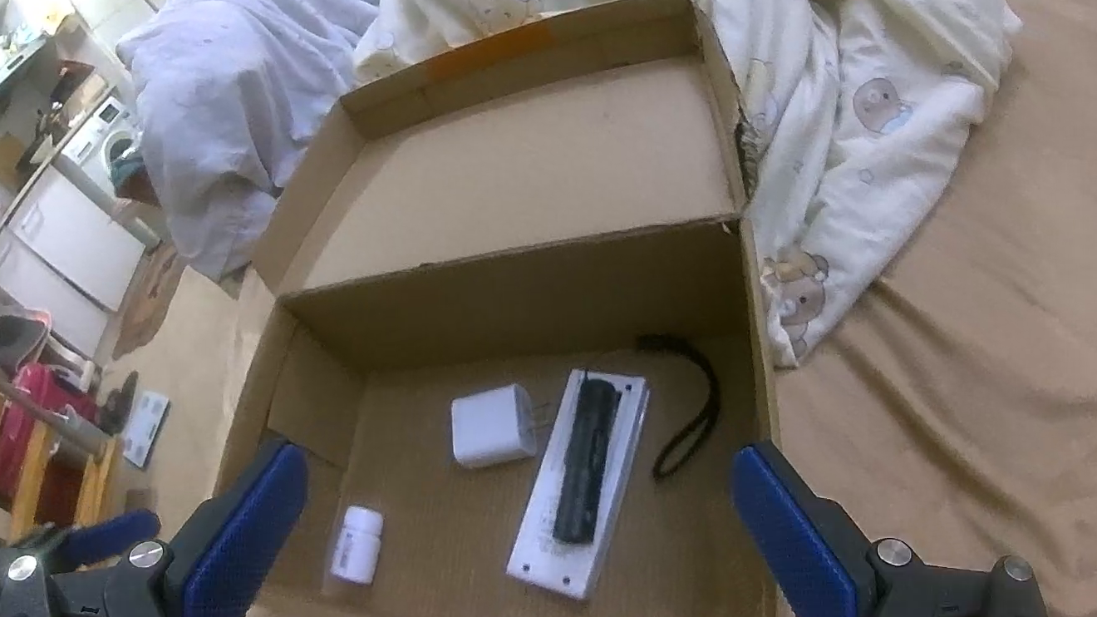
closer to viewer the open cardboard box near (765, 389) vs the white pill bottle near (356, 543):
The open cardboard box.
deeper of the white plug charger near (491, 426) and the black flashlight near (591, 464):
The white plug charger.
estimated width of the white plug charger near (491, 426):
4.9 cm.
